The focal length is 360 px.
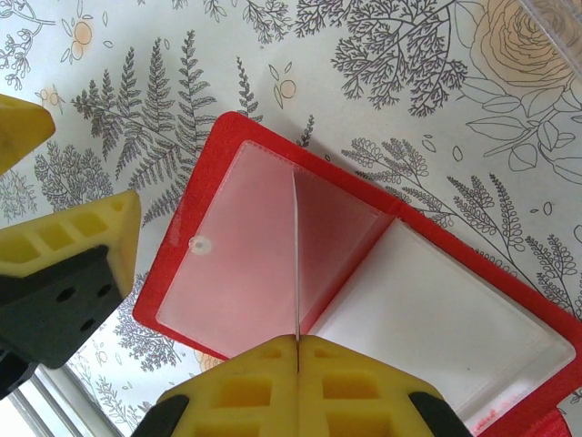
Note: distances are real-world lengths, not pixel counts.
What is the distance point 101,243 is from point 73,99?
0.414 feet

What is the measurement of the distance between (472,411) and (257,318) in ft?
0.302

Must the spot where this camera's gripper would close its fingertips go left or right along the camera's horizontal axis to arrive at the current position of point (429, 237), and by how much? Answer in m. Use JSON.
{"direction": "right", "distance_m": 0.050}

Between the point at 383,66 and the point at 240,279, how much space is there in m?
0.103

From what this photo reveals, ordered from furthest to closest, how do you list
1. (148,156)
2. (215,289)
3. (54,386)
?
(54,386) → (148,156) → (215,289)

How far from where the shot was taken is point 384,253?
0.139 meters

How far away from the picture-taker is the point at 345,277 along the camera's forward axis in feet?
0.473

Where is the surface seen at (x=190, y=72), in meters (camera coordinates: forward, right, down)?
(0.166, -0.049, -0.069)

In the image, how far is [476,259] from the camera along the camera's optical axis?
0.129 metres

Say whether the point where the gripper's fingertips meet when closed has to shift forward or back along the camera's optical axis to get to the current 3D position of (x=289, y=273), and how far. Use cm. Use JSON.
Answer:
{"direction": "forward", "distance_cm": 5.5}

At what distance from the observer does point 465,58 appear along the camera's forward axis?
12.2 centimetres

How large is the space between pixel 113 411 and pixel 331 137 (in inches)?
9.00

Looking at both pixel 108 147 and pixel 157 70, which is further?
pixel 108 147

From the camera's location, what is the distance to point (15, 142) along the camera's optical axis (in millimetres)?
157

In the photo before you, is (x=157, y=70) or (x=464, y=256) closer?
(x=464, y=256)

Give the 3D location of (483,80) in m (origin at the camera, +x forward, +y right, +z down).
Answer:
(0.121, 0.065, -0.047)

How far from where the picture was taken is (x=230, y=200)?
14.8 cm

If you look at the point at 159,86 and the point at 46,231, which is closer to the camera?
the point at 46,231

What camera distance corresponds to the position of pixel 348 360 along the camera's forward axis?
7.5 centimetres

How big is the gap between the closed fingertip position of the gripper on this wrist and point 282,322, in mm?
61

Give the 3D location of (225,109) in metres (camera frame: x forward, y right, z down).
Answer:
(0.162, -0.031, -0.050)

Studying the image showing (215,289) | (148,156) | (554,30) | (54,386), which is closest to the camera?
(554,30)

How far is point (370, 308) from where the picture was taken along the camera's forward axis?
0.143m

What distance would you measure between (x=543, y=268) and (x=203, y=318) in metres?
0.137

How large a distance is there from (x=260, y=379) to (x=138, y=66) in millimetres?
169

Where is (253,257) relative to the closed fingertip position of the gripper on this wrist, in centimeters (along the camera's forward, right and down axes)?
(5.7, -1.8, -1.9)

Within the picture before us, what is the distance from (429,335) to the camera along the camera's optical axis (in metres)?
0.137
